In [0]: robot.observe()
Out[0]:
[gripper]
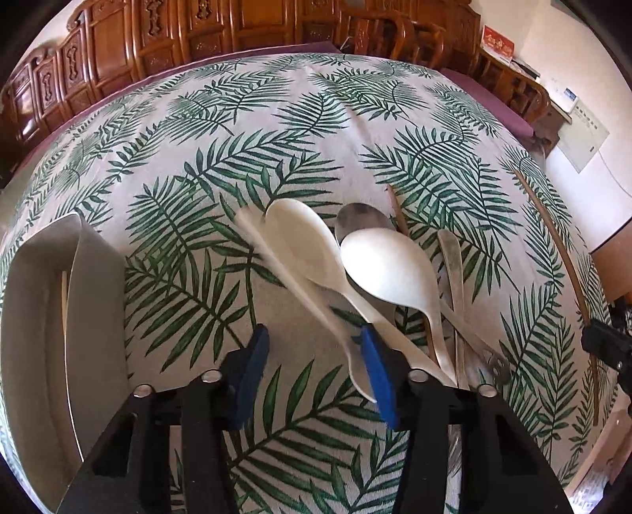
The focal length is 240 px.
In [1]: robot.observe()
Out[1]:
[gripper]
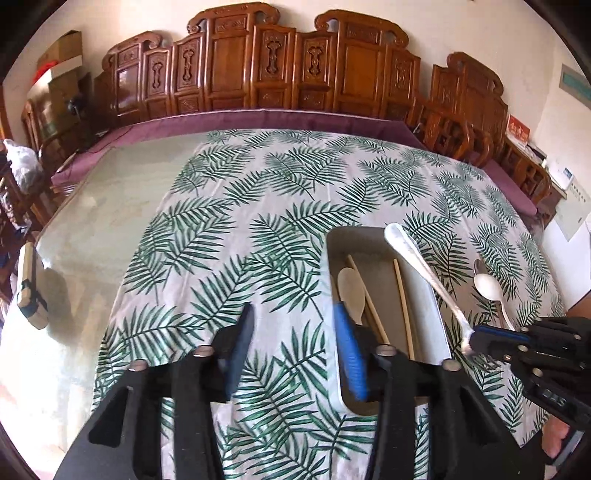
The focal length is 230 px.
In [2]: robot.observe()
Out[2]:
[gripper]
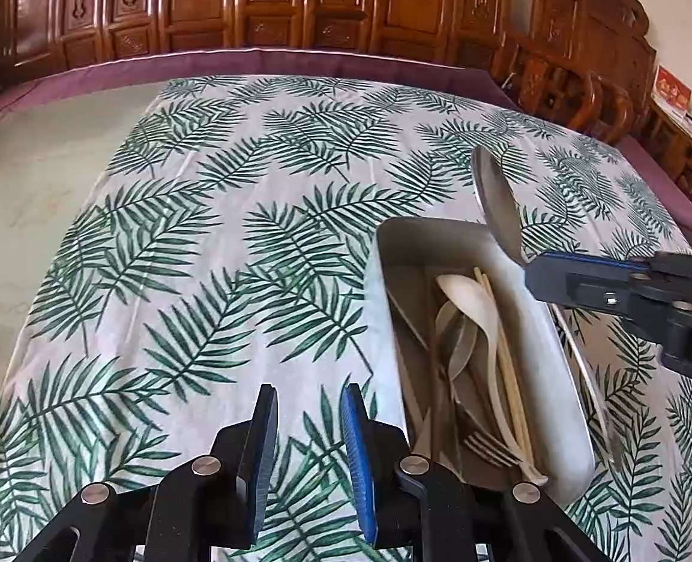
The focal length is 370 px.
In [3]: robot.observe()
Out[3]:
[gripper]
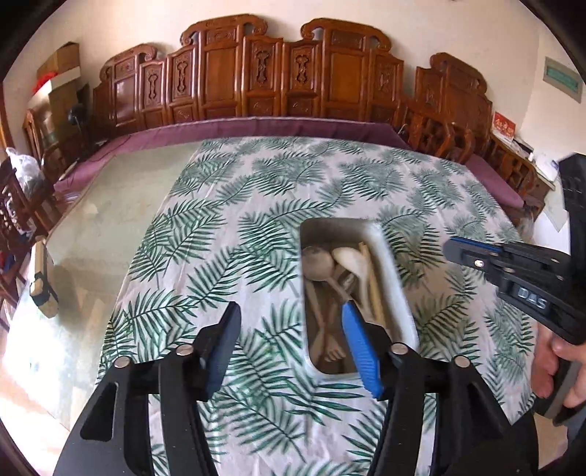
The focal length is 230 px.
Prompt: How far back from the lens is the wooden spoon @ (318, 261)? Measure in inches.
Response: 11.7 inches

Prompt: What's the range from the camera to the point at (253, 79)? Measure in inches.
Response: 38.4 inches

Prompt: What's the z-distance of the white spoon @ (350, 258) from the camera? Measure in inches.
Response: 11.6 inches

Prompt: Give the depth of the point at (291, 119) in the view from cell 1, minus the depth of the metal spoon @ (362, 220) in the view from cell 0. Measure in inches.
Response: 30.1 inches

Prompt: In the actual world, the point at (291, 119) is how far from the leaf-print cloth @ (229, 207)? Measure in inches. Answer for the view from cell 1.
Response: 30.2 inches

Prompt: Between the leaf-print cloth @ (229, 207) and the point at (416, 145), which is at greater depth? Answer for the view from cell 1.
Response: the point at (416, 145)

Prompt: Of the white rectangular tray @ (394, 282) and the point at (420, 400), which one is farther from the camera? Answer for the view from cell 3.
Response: the white rectangular tray @ (394, 282)

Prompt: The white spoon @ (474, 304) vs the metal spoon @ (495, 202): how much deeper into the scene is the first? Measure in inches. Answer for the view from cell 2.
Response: 4.4 inches

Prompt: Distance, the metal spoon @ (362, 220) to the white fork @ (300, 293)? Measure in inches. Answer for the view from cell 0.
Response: 2.3 inches

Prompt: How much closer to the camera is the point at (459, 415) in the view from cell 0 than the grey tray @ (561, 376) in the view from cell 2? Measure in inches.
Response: 5.8 inches

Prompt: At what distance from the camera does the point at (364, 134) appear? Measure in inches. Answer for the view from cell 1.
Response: 33.7 inches

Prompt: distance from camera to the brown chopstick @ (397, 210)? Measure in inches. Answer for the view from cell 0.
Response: 6.6 inches

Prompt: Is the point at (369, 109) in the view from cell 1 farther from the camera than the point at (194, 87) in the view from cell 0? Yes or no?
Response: yes

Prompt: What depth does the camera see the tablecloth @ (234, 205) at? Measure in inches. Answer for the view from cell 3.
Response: 16.1 inches

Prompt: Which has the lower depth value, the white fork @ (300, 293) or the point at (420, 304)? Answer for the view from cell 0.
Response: the point at (420, 304)

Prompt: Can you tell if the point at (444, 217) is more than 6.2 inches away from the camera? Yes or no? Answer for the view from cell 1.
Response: yes

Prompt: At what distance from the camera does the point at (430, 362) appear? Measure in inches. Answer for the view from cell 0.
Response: 4.7 inches

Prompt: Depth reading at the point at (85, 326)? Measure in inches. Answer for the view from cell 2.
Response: 9.0 inches

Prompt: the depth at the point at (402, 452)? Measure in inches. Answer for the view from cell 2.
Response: 3.5 inches

